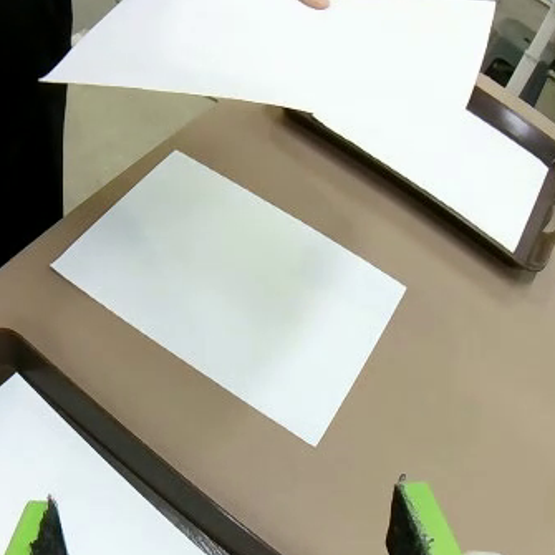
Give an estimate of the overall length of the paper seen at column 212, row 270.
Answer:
approximately 11.5in
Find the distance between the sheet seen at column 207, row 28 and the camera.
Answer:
approximately 16.0in
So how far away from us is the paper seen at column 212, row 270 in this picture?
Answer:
approximately 22.9in
